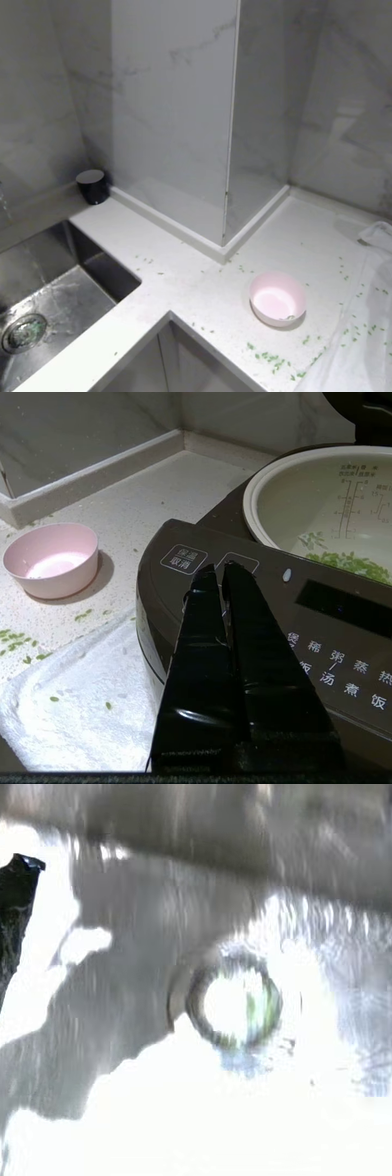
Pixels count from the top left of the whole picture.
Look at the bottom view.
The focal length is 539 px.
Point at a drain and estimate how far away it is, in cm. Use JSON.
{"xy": [233, 1000], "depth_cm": 47.9}
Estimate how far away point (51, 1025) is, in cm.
46.9
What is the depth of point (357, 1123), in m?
0.471
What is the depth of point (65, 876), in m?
0.478
